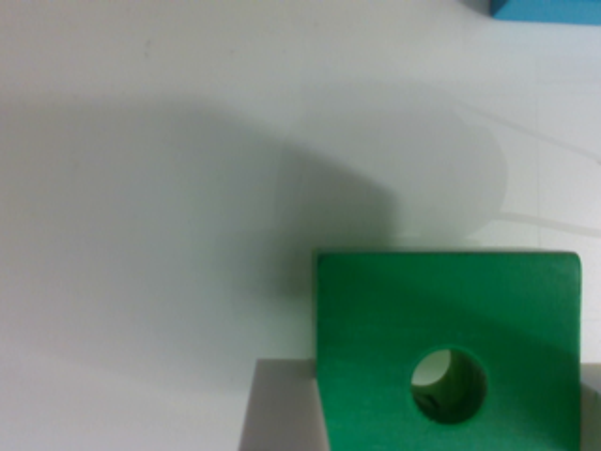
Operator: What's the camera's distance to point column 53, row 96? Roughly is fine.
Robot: It's about 0.17m away.
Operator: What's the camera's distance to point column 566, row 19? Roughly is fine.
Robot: It's about 0.17m away.
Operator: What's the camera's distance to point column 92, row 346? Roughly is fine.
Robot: It's about 0.17m away.
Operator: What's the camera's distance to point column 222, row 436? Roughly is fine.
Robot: It's about 0.18m away.
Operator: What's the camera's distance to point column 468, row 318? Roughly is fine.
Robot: It's about 0.11m away.
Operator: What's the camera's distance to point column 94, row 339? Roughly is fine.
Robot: It's about 0.17m away.
